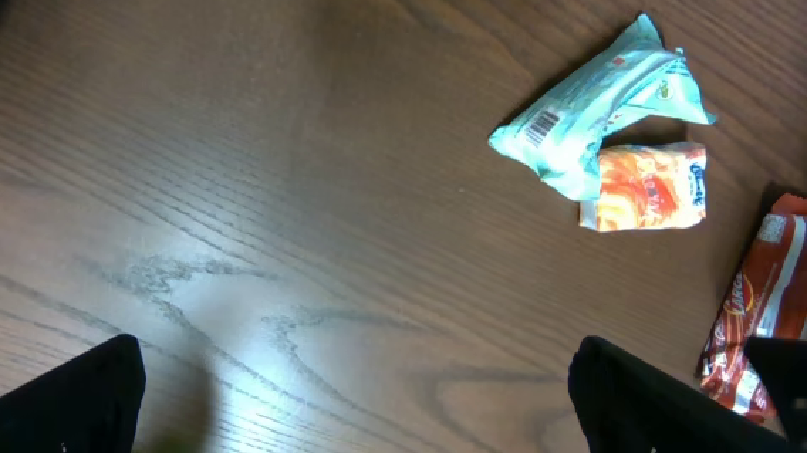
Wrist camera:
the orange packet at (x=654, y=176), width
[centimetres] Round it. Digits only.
7
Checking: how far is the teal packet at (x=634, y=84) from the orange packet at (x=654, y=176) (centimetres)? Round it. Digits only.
7
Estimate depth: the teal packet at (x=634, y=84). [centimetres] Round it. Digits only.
26
